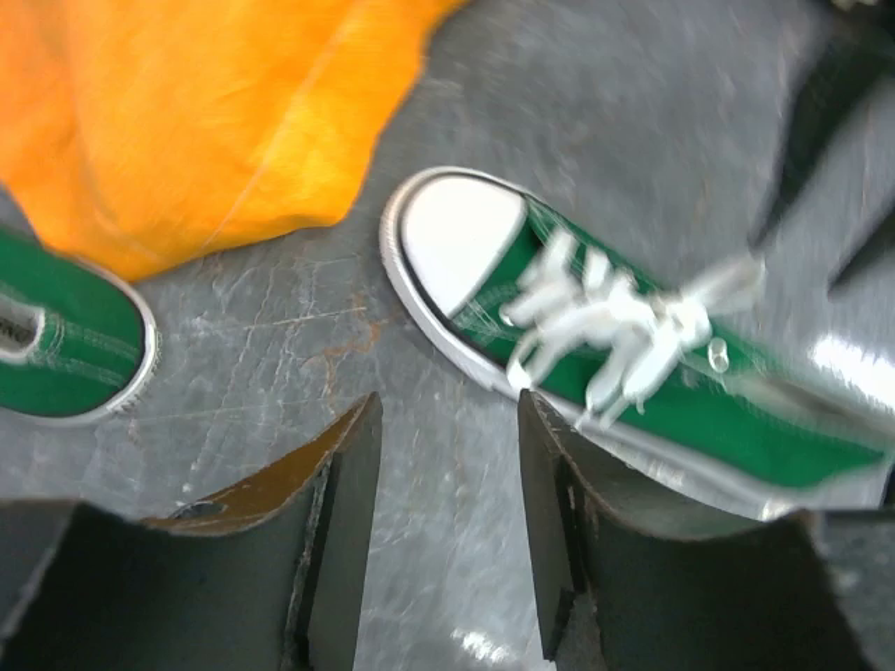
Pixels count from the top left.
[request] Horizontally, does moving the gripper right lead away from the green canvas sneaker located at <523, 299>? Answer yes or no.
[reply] no
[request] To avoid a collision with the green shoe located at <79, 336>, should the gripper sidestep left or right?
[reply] right
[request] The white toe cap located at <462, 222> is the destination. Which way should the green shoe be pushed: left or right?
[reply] right
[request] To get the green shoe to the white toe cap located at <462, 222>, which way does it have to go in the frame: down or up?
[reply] up
